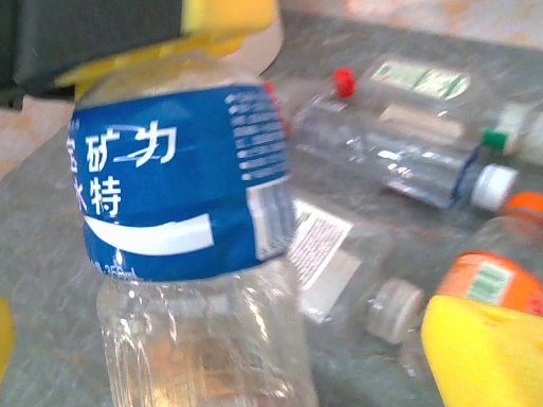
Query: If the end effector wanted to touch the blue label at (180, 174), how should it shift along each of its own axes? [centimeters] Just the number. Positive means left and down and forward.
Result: (+0.9, -2.7, +1.7)
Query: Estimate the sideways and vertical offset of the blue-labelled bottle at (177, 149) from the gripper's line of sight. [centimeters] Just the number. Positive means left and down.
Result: (+0.9, -3.2)
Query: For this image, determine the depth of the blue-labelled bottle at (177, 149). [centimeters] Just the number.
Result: 9.7
